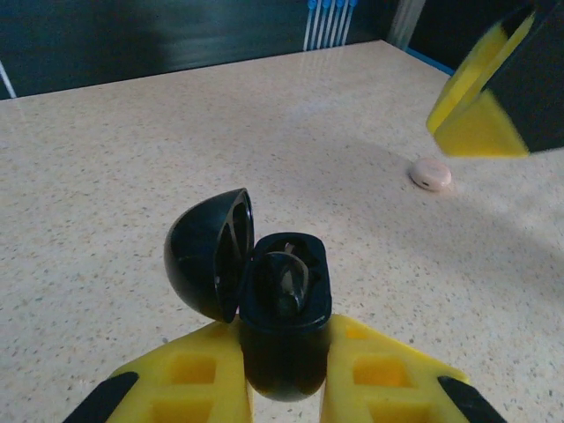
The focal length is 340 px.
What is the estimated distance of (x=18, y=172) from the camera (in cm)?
35.4

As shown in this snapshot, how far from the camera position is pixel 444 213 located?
0.400 metres

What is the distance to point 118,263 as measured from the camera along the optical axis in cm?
29.5

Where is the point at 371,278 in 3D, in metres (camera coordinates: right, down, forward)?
(0.084, 0.064, 0.321)

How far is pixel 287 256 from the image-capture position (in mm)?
72

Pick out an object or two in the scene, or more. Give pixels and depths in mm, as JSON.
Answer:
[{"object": "black charging case", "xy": [283, 300], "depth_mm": 67}]

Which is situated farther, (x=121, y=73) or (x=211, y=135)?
(x=121, y=73)

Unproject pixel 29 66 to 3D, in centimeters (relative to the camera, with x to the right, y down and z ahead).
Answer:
(-32.5, -18.6, 43.7)

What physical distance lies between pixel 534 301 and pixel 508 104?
0.271 m

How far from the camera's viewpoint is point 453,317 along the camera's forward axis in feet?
0.994

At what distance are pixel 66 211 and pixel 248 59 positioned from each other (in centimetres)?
43.5

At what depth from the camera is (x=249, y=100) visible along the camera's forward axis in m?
0.524

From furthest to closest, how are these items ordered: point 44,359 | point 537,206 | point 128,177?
point 537,206, point 128,177, point 44,359

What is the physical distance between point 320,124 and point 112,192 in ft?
0.965

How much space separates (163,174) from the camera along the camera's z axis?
381mm

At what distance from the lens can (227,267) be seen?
0.076 m

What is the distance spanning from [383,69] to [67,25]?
542 millimetres

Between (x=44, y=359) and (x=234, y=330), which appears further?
(x=44, y=359)
